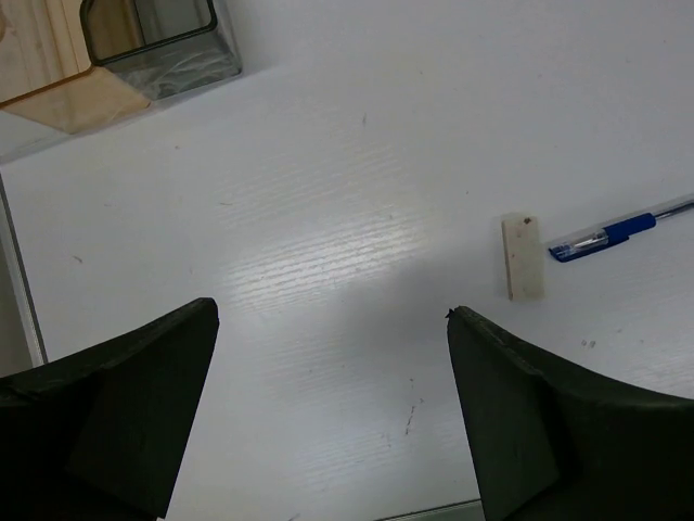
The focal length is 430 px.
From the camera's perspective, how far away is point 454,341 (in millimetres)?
139

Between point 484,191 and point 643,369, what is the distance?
15.4 cm

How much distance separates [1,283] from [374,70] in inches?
13.40

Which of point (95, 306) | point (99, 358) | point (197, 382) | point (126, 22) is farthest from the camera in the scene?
point (95, 306)

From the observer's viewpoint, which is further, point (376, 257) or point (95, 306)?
point (95, 306)

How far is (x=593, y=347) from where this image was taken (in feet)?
0.91

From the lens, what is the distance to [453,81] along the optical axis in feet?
0.95

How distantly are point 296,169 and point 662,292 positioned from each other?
0.838ft

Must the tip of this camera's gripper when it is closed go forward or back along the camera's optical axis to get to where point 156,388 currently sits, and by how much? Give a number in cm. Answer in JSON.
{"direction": "back", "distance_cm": 4.4}

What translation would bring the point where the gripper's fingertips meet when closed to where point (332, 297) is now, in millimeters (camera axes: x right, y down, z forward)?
(-4, 7, 151)

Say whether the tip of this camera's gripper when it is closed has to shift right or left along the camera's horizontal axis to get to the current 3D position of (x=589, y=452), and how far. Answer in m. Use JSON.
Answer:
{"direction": "right", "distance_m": 0.042}

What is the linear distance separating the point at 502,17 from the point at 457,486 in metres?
0.32

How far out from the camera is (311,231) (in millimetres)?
302

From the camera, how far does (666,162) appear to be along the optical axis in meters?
0.27

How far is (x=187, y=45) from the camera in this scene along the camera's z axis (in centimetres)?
25.8

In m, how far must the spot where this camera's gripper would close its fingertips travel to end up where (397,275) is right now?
0.15

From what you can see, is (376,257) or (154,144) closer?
(376,257)

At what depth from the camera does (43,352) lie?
336 mm

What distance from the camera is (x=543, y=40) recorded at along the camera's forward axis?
28.1 centimetres

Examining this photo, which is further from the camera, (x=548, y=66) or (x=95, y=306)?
(x=95, y=306)

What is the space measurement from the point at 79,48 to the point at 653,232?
1.414 ft

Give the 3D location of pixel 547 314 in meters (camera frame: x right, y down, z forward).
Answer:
(0.132, 0.033, 0.280)

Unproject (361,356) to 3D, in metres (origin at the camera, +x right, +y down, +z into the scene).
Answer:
(0.010, 0.064, 0.297)

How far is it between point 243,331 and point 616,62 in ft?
1.02

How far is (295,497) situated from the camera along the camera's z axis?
0.30 metres

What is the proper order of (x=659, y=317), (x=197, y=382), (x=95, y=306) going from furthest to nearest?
(x=95, y=306) > (x=659, y=317) > (x=197, y=382)

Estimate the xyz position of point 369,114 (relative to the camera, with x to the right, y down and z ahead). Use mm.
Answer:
(15, -105, 297)
